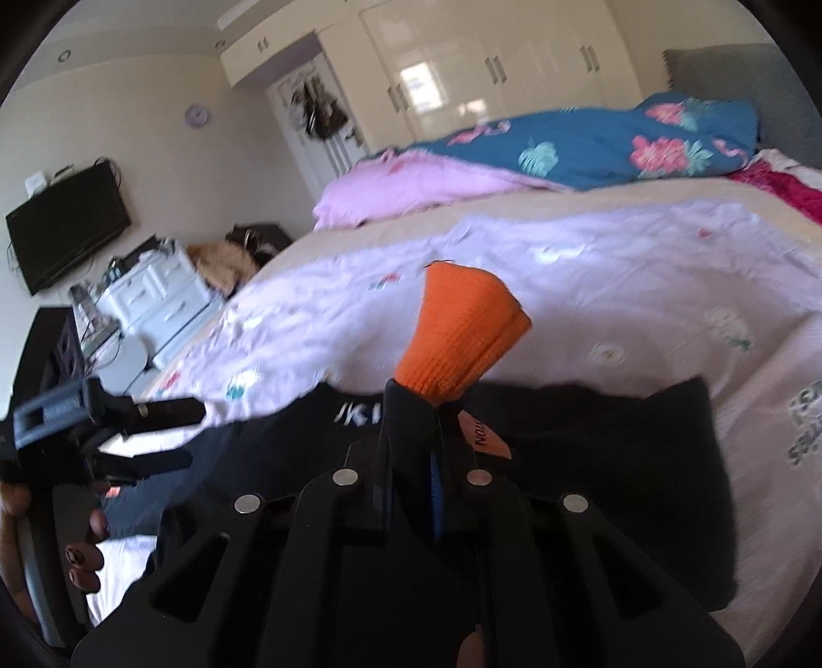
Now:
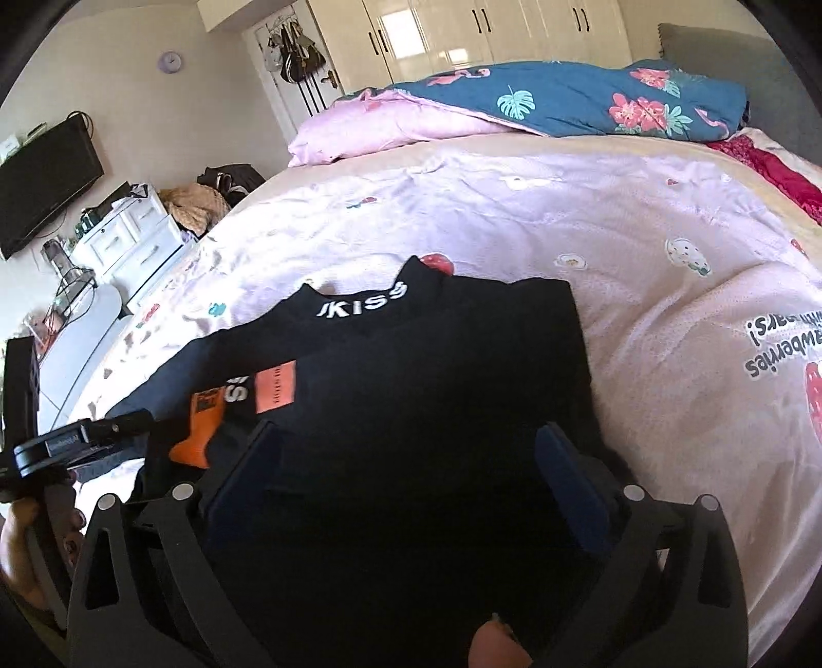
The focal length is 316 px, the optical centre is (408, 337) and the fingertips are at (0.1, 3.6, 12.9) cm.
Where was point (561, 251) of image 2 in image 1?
[597, 340]
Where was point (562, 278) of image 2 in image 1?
[599, 380]
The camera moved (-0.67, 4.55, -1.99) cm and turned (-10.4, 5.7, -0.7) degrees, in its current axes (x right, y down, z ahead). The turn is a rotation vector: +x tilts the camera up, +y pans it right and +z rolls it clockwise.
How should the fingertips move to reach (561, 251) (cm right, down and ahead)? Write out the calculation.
Same point in image 1: (597, 340)
Lens distortion: too large to triangulate
Estimated depth ≈ 29.4 cm
Right of the camera ≈ 16.0 cm
Down from the camera ≈ -9.0 cm
Offset = (right, down, depth) - fingertips = (16.0, -9.0, 29.4) - (0.1, 3.6, 12.9) = (15.9, -12.6, 16.5) cm
If I closed now, would that point be between the fingertips? no
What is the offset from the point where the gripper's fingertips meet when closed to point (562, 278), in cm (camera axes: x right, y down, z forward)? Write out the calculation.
Same point in image 1: (599, 380)
Lens distortion: too large to triangulate
Estimated depth ≈ 26.7 cm
Right of the camera ≈ 14.4 cm
Down from the camera ≈ -5.6 cm
Offset = (right, down, depth) - fingertips = (14.4, -5.6, 26.7) - (0.1, 3.6, 12.9) = (14.3, -9.2, 13.8) cm
If I closed now, would that point be between the fingertips? no
